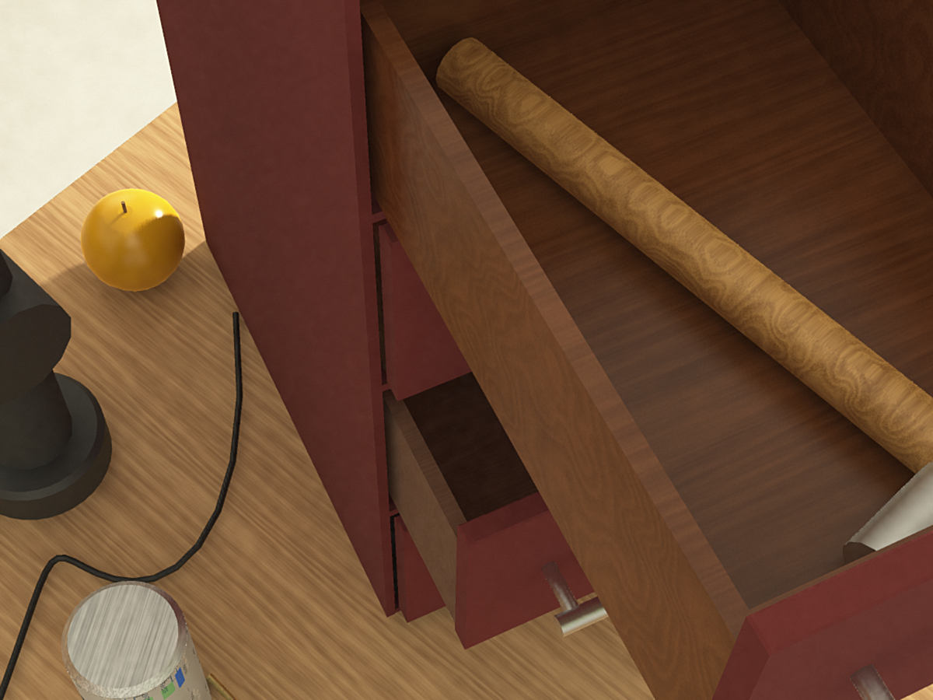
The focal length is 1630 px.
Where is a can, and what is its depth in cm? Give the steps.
Location: (131, 646)
Edges: (61, 640), (191, 640)
Size in pixels = 191 - 61 = 130 px
True size ≈ 6.8 cm
Depth = focal length * true size / size in pixels = 1630 * 6.8 / 130 = 85.3 cm
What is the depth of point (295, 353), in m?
0.944
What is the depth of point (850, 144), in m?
0.669
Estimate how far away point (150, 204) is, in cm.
108.2
